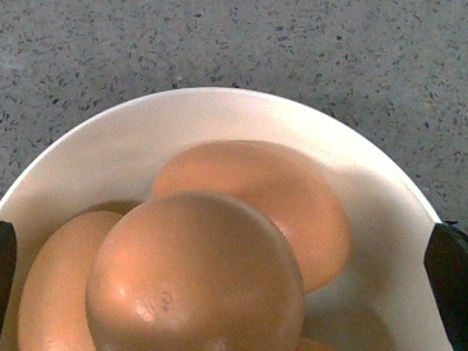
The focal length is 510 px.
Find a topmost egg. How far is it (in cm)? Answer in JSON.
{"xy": [197, 317], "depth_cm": 8.2}
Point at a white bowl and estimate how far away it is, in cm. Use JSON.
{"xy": [374, 183], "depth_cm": 12.6}
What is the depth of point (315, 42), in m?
0.205
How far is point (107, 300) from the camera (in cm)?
8.8
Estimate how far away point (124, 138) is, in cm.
14.1
